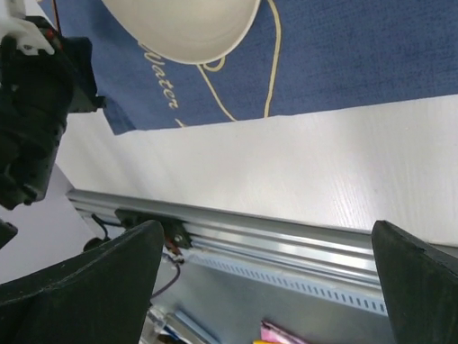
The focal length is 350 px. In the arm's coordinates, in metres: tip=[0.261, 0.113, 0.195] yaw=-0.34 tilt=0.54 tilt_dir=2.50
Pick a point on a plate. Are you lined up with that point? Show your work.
Plate: at (176, 4)
Spot straight below the gripper: (384, 71)
Error right in the picture ≈ -0.195 m
Error up in the picture ≈ 0.021 m
Picture right, in the arm's axes = (cos(yaw), sin(yaw)) = (cos(-0.34), sin(-0.34)) = (0.943, -0.333)
Picture up, in the arm's axes = (-sin(yaw), cos(yaw)) = (0.333, 0.943)
Move = error right * picture right + error up * picture up = -0.195 * (0.943, -0.333) + 0.021 * (0.333, 0.943) = (-0.177, 0.085) m
Target = tip + move = (0.261, 0.113) + (-0.177, 0.085) = (0.084, 0.198) m
Distance to move = sqrt((-0.177)^2 + 0.085^2) = 0.196 m
Lined up (within 0.02 m)? 0.196 >= 0.02, so no
